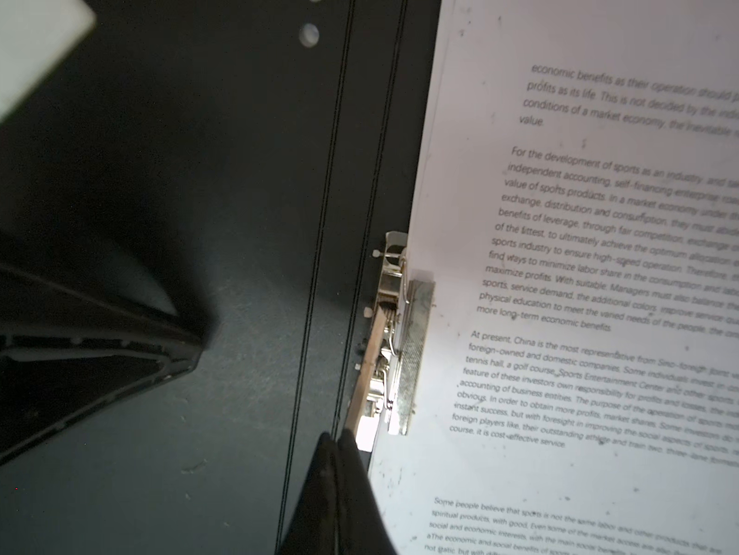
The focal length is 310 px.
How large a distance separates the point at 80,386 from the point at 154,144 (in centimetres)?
9.3

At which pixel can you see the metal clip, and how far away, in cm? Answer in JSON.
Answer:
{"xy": [411, 355], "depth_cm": 14.3}

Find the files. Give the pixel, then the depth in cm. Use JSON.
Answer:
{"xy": [608, 288], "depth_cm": 14.2}

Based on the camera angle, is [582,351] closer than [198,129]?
No

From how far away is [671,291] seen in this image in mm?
144

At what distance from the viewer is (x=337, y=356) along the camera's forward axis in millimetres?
143

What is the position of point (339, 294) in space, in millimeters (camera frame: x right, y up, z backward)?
(-14, -7, -137)

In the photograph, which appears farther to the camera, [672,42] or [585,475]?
[585,475]

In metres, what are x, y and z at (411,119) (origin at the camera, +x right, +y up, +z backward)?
(0.016, 0.059, -0.126)

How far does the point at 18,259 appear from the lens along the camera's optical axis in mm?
83

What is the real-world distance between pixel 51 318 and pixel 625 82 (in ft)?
0.678

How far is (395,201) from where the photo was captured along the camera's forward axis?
0.433ft

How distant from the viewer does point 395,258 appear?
136mm

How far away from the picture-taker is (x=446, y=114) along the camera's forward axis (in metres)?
0.125

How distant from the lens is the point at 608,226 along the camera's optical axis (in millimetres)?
137

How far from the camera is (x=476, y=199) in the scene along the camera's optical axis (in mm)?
132

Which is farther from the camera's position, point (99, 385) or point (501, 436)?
point (501, 436)

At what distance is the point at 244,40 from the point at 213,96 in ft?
0.077

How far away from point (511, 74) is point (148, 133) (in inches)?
5.78
